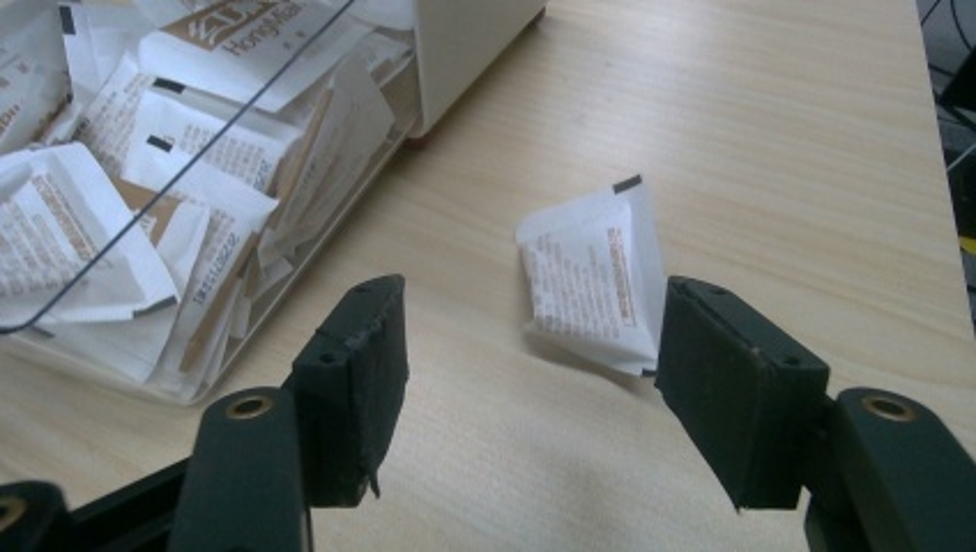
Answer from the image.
The thin white sachet at x=588, y=238 — how wide is it in reality (metres)? Answer in a sentence.

Side to side, the width of the thin white sachet at x=588, y=238 is about 0.041 m.

